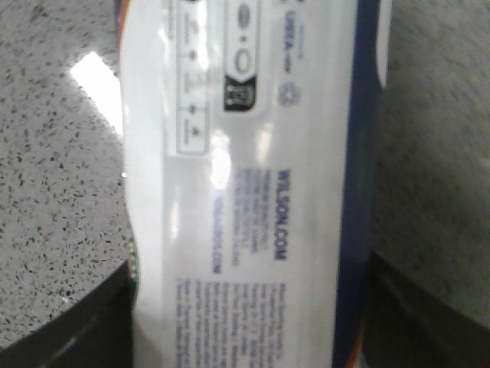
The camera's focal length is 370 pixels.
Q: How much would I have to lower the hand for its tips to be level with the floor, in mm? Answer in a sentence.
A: I'd estimate 58 millimeters.
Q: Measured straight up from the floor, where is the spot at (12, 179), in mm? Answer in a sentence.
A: Its height is 0 millimeters.
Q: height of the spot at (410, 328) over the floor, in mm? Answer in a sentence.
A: Its height is 104 millimeters.
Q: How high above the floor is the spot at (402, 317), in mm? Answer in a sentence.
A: Its height is 101 millimeters.
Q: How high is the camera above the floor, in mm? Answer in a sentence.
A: It's 171 millimeters up.
